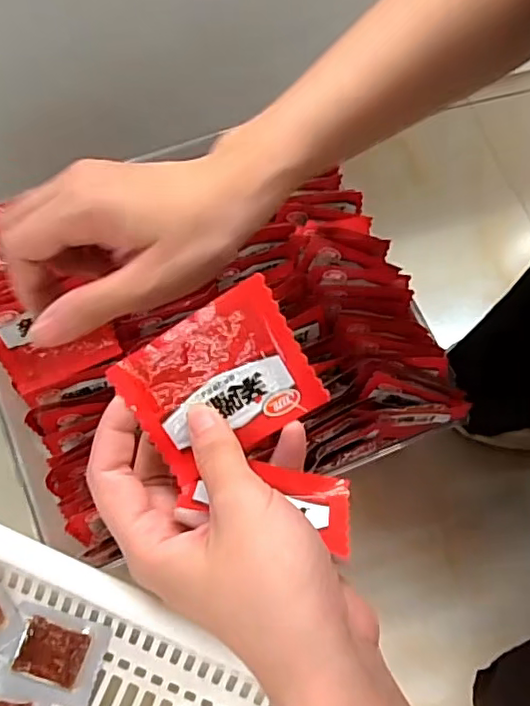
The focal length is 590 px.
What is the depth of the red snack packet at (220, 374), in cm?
24.3
